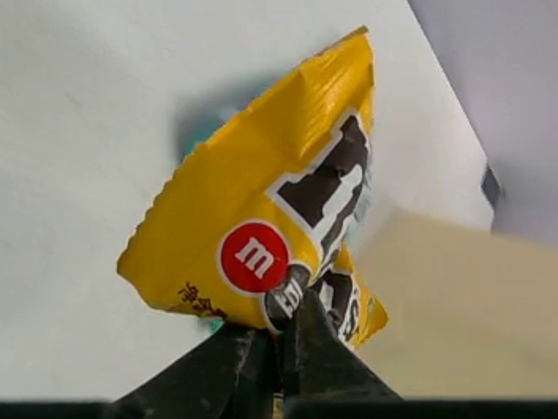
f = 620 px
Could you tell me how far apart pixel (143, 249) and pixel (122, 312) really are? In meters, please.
As the crow flies, pixel (143, 249) to pixel (122, 312) is 0.197m.
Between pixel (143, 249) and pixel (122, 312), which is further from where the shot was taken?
Depth comparison of pixel (122, 312) and pixel (143, 249): the farther is pixel (122, 312).
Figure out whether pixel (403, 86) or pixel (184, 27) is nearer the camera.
Between pixel (184, 27) and pixel (403, 86), the lens is nearest to pixel (184, 27).
